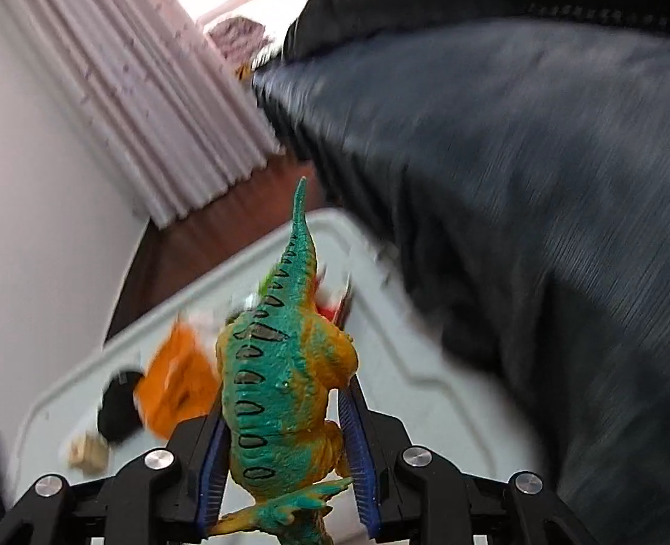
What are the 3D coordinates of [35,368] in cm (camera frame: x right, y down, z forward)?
(-84.2, 26.3, 78.4)

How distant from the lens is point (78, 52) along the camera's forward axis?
1.322 m

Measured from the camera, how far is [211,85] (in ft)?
5.538

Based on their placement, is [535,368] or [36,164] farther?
[36,164]

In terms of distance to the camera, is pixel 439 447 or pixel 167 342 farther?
pixel 167 342

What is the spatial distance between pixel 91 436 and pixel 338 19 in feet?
2.307

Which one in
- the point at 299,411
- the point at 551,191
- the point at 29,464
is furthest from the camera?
the point at 29,464

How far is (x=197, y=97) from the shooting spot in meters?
1.695

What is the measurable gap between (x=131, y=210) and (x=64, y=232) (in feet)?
2.292

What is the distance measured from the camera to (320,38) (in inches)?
23.58

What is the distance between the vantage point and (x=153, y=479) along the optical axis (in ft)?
0.201

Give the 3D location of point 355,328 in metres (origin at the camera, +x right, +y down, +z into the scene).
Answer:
(0.018, 0.048, 0.326)

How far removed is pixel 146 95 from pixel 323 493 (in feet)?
6.657

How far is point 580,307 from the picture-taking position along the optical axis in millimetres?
122

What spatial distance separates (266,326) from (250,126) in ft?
6.577

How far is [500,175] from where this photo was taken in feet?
0.533

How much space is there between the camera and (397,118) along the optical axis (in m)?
0.260

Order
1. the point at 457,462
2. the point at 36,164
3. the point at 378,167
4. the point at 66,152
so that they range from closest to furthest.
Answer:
the point at 457,462 → the point at 378,167 → the point at 36,164 → the point at 66,152

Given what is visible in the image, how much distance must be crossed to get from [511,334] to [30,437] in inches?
26.48

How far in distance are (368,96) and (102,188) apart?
1817mm

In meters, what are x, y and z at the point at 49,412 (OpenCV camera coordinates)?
(-0.457, 0.223, 0.443)

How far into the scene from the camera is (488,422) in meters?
0.205
